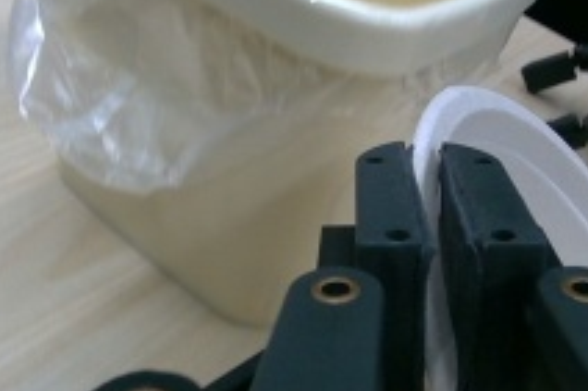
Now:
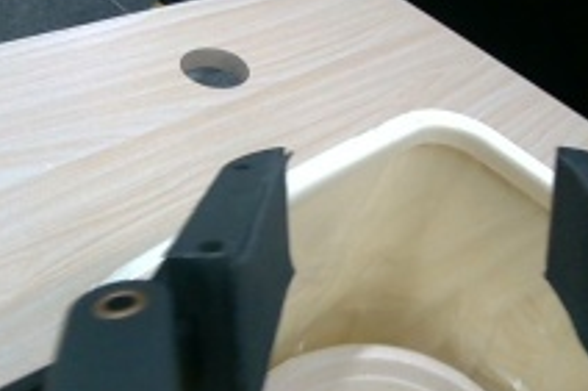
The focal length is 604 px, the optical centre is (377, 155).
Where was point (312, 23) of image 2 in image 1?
out of view
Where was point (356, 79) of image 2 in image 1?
out of view
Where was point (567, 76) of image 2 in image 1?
hidden
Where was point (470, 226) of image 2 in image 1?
out of view
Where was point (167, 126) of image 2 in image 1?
out of view
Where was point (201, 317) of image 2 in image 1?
on the gripper
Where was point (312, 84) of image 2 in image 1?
out of view
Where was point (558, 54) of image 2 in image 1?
out of view
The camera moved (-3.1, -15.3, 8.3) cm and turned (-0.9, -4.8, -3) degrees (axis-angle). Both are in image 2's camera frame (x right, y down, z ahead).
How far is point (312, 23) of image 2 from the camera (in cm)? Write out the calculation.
Match in image 1: out of view, so can't triangulate
Depth ~ 52.6 cm
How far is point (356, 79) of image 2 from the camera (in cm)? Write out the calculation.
Match in image 1: out of view, so can't triangulate
Depth ~ 48.3 cm
